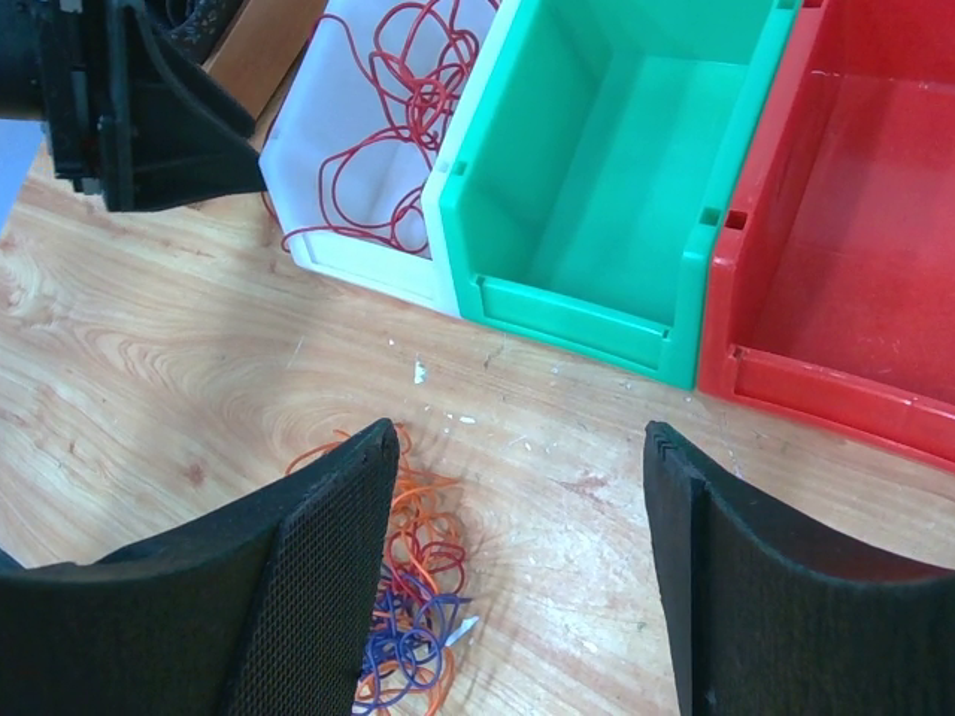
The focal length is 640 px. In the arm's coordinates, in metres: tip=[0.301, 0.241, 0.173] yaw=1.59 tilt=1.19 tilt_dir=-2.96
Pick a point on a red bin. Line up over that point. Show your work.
Red bin: at (933, 290)
Where the gripper would land: (668, 491)
Offset right in the image ≈ 0.118 m
Offset up in the image ≈ 0.079 m
Image right, in the arm's axes = (cos(yaw), sin(yaw)) = (cos(1.59), sin(1.59)) = (-0.019, 1.000)
Image up, in the arm's axes = (-sin(yaw), cos(yaw)) = (-1.000, -0.019)
Move = offset right * image right + offset up * image up = 0.118 * (-0.019, 1.000) + 0.079 * (-1.000, -0.019) = (-0.081, 0.116) m
Goal = tip + move = (0.301, 0.241) + (-0.081, 0.116) = (0.220, 0.357) m
Distance to move = sqrt((-0.081)^2 + 0.116^2) = 0.141 m
Already lined up (within 0.02 m)? 0.141 >= 0.02, so no
